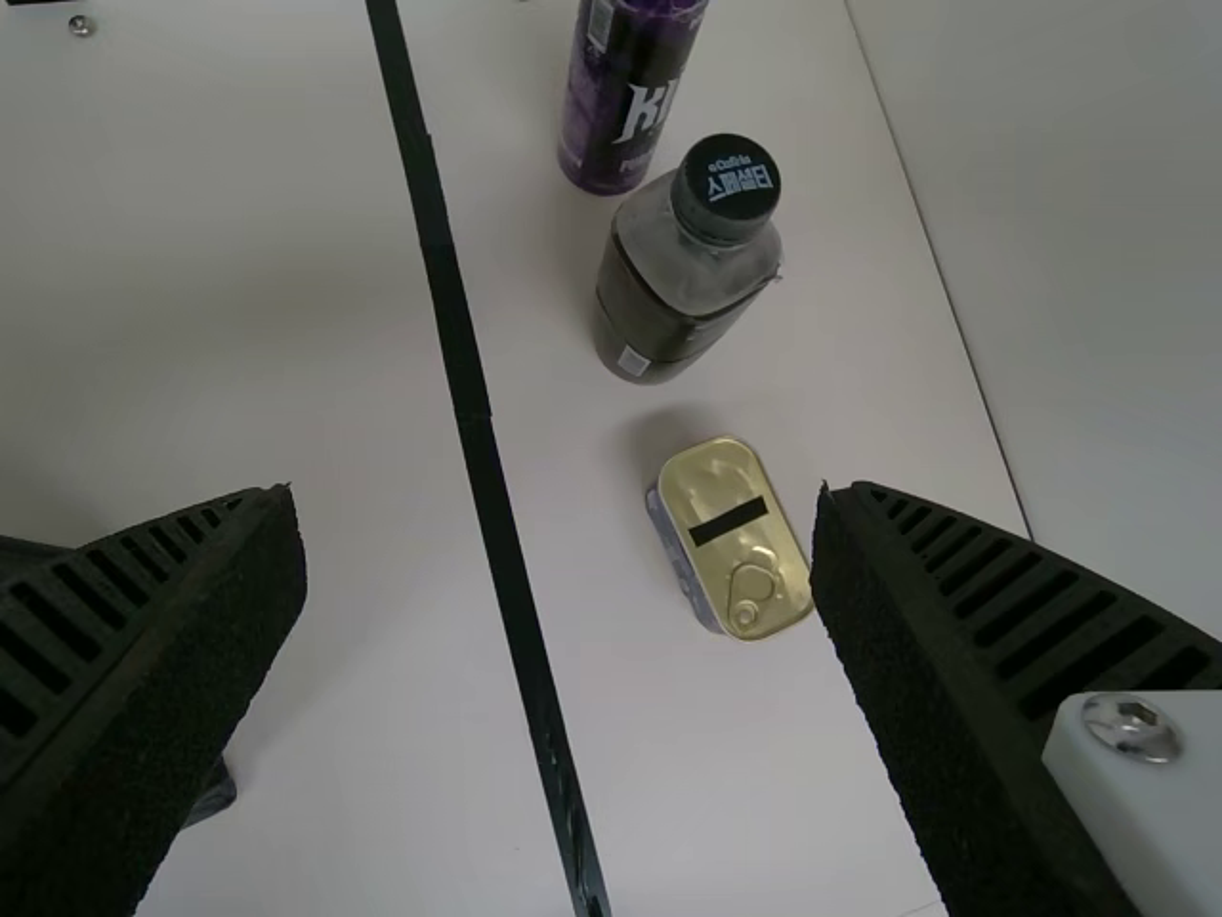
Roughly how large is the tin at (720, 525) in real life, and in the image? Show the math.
Physical size ≈ 10.0 cm
Opposite edges: (685, 451), (773, 634)
Size in the image = √((773 − 685)² + (634 − 451)²) = 203 px
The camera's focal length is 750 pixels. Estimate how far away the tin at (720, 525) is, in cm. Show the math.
Distance = focal length × physical size ÷ size in the image = 750 × 10.0 ÷ 203 = 36.9 cm
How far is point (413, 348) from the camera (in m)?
0.418
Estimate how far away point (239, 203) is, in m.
0.420
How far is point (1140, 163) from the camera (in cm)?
34.8
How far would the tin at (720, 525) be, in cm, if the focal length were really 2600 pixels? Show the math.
Distance = focal length × physical size ÷ size in the image = 2600 × 10.0 ÷ 203 = 128.1 cm
